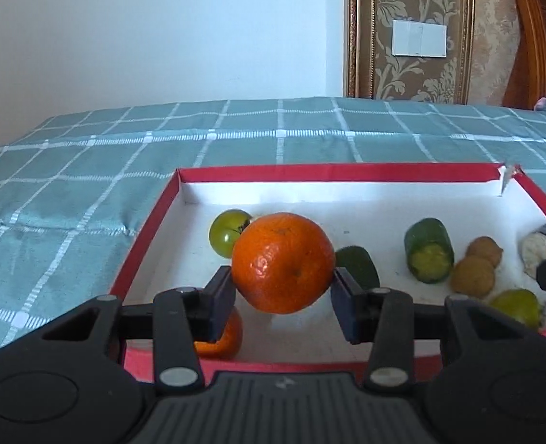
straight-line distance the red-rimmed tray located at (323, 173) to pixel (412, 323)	0.223 m.
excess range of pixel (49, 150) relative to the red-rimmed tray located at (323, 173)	0.143 m.
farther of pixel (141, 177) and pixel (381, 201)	Pixel (141, 177).
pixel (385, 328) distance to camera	0.081 m.
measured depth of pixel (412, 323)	0.083 m.
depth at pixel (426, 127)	0.464 m.
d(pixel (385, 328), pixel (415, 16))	0.868 m.
